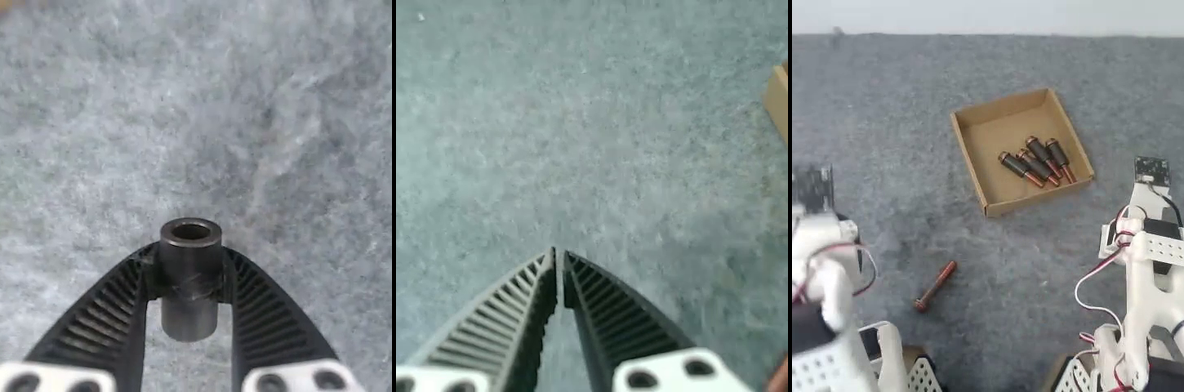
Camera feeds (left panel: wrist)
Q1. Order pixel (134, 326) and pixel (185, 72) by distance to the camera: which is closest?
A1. pixel (134, 326)

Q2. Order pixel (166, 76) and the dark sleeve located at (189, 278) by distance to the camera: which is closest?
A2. the dark sleeve located at (189, 278)

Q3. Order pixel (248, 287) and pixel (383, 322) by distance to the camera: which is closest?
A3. pixel (248, 287)

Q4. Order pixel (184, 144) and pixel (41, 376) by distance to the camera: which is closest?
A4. pixel (41, 376)

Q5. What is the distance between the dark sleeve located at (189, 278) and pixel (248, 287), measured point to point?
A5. around 1.8 cm

